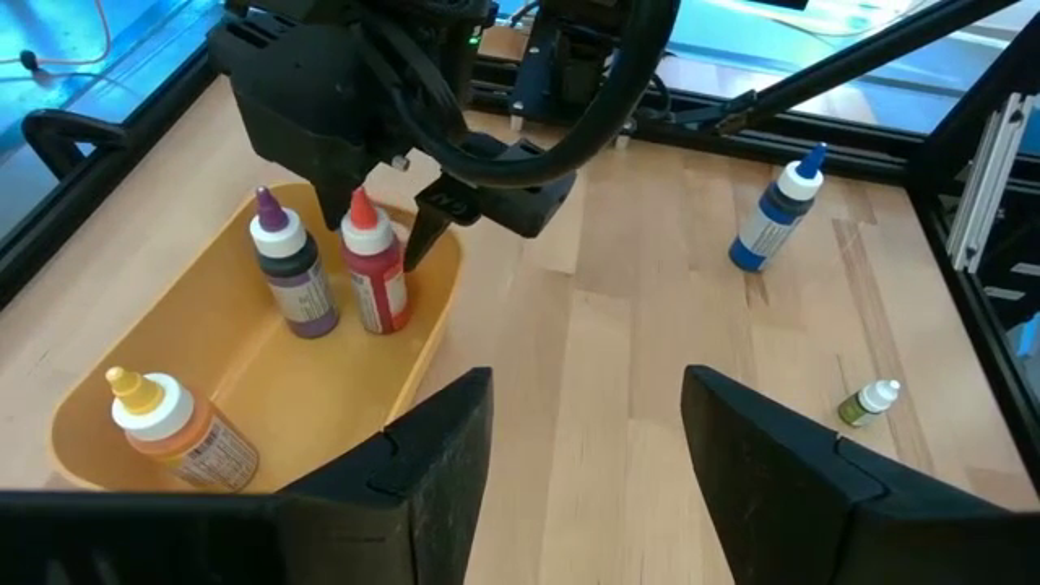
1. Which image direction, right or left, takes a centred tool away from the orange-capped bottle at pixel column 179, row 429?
right
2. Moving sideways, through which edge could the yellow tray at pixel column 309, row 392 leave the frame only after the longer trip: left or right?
right
